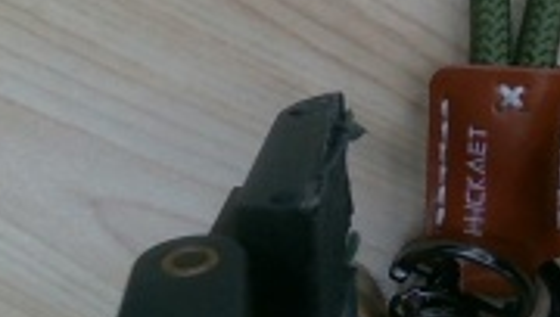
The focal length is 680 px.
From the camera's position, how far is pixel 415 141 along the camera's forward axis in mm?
120

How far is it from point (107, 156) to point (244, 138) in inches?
1.04

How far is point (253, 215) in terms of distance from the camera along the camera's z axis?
0.074 meters

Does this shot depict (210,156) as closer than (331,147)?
No

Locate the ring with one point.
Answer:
[499,315]

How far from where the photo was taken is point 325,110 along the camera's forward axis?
95 mm

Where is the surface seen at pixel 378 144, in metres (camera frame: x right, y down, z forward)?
(0.018, -0.003, 0.122)

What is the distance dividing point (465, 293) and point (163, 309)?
6.0 cm

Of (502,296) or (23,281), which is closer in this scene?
(502,296)

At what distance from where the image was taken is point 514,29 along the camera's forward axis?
111 mm

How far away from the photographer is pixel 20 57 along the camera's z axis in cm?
13.4

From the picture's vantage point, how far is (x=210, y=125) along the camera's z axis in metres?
0.128

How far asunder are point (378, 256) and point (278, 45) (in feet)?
0.141

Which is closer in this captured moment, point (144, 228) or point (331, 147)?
point (331, 147)

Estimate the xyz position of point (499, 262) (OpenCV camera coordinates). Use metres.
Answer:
(0.035, 0.017, 0.104)

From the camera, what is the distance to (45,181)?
0.453 ft

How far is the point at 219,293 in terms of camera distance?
67 mm

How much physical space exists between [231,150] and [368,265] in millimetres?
33
